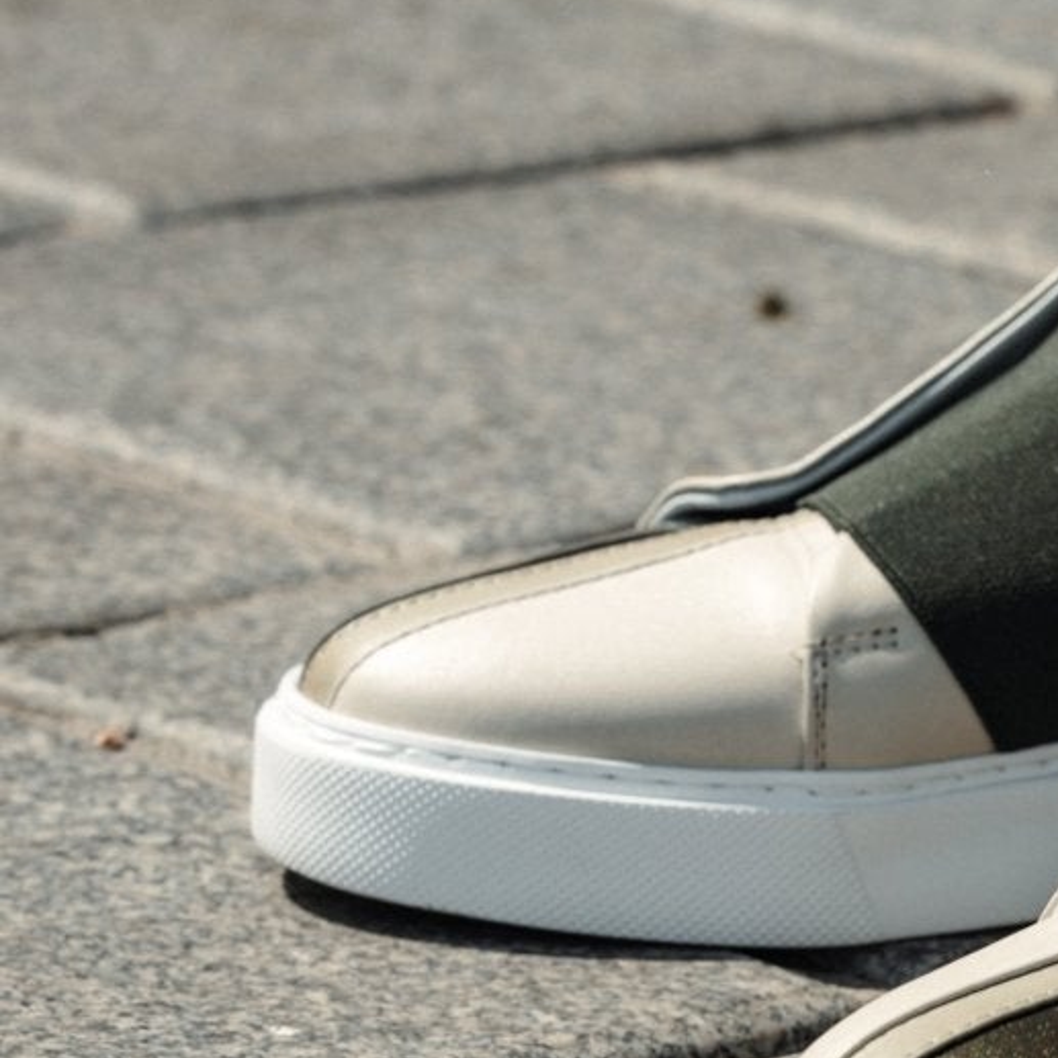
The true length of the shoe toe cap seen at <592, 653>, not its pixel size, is 0.1 m.
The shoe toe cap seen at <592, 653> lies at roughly 1.5 m from the camera.
